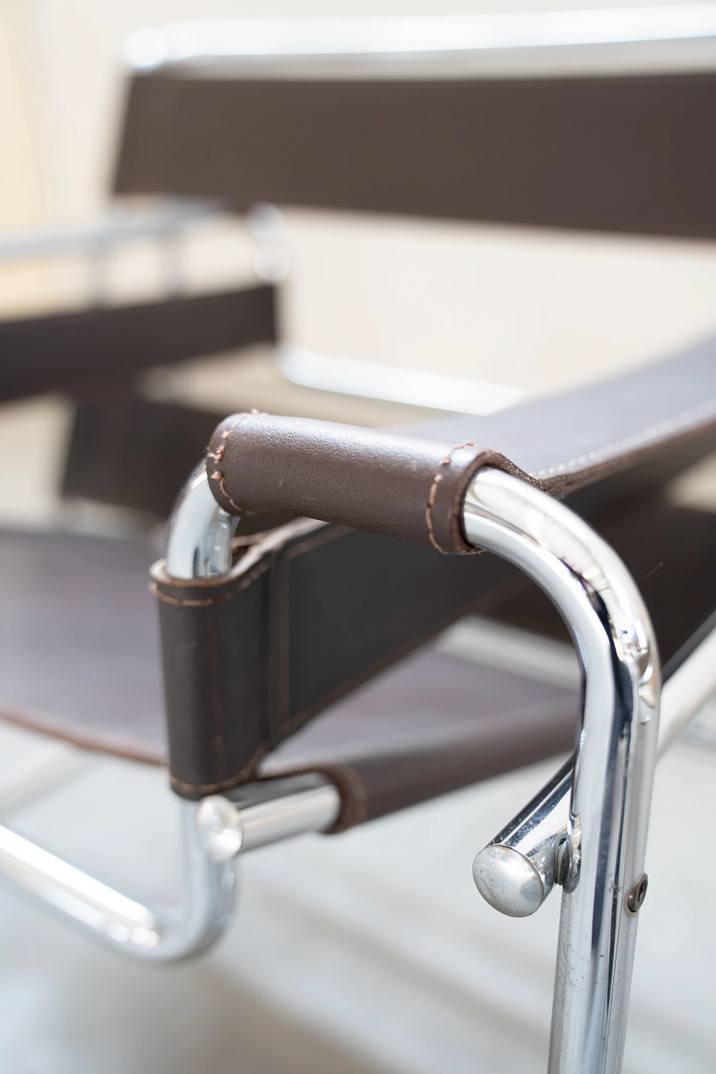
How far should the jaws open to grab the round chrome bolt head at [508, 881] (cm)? 2.5 centimetres
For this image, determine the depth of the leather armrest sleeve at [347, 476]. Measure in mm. 482 millimetres
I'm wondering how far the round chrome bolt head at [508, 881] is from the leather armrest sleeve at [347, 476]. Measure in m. 0.134 metres
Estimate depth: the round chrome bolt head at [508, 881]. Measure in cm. 46.4 centimetres
